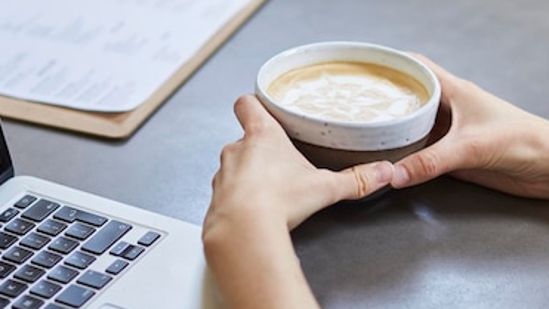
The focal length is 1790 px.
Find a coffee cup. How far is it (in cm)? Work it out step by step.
Pixel: (349, 101)
Edges: (256, 87), (435, 114)
Size in the image = sqrt((435 - 256)**2 + (114 - 87)**2) = 181 px
Real size ~ 11.1 cm
Depth = focal length * real size / size in the image = 1790 * 11.1 / 181 = 109.8 cm
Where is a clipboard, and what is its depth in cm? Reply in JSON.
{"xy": [176, 73], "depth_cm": 124.0}
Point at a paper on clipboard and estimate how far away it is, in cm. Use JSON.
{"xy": [98, 19], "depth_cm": 131.1}
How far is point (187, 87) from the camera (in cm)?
123.0
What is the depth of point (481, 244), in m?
1.060
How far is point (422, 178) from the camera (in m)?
1.074
